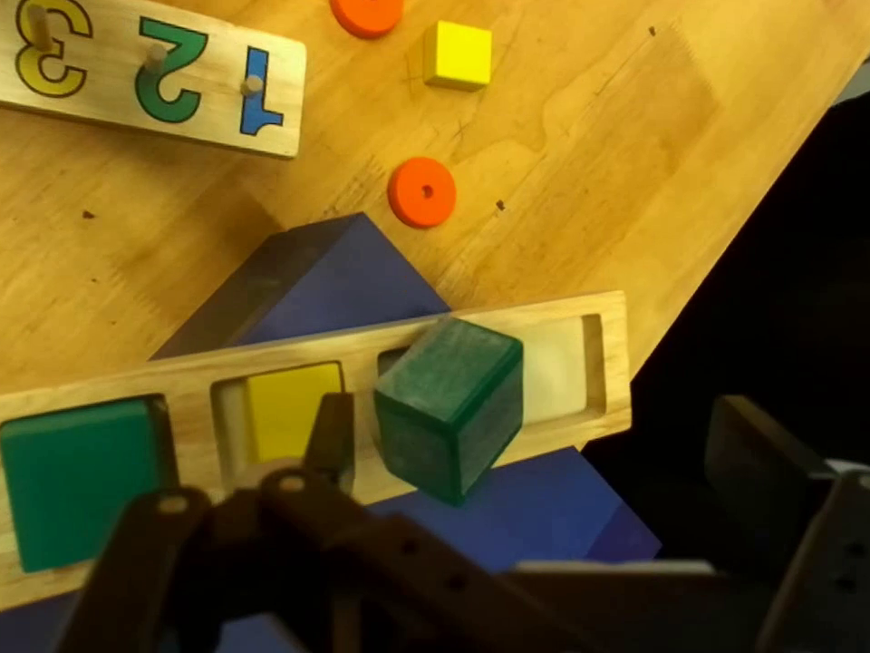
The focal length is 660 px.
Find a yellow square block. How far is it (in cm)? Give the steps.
Position in the image: (457, 43)
Endpoints: (425, 54), (490, 56)
Size in pixels = sqrt((490 - 425)^2 + (56 - 54)^2) = 65 px
Actual size: about 3.5 cm
Depth = focal length * actual size / size in pixels = 660 * 3.5 / 65 = 35.5 cm
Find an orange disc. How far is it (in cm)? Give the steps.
Position in the image: (420, 189)
Endpoints: (422, 158), (422, 228)
Size in pixels = 228 - 158 = 70 px
Actual size: about 3.6 cm
Depth = focal length * actual size / size in pixels = 660 * 3.6 / 70 = 33.9 cm
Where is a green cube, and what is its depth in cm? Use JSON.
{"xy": [86, 456], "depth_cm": 15.8}
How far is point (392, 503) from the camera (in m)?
0.22
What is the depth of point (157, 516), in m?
0.10
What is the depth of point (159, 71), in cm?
28.3
